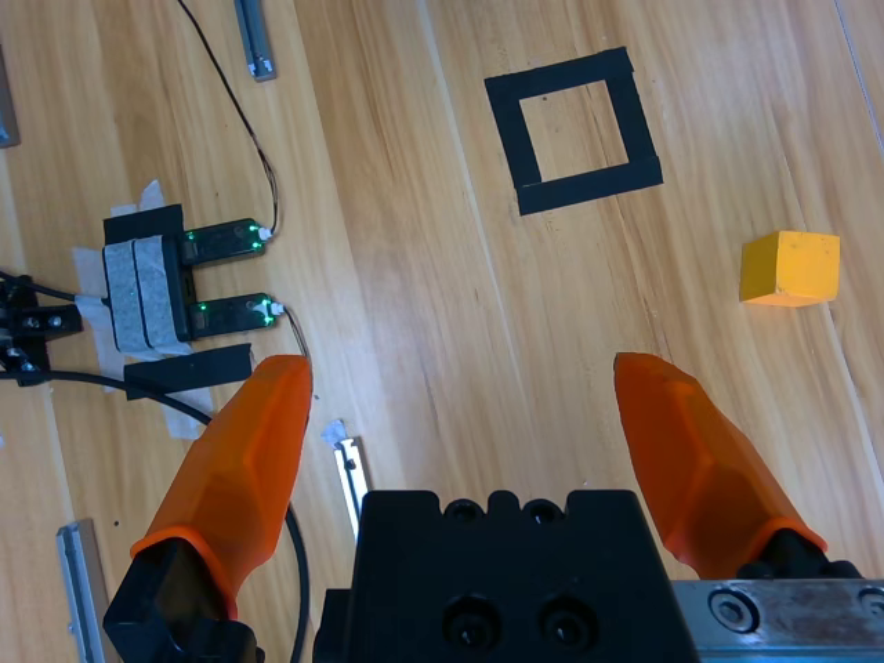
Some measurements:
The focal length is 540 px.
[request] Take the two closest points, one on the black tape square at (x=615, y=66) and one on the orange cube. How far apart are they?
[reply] 6.9 centimeters
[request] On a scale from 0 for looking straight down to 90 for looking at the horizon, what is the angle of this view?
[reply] 5 degrees
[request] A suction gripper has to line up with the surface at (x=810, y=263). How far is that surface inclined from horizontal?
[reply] 1 degree
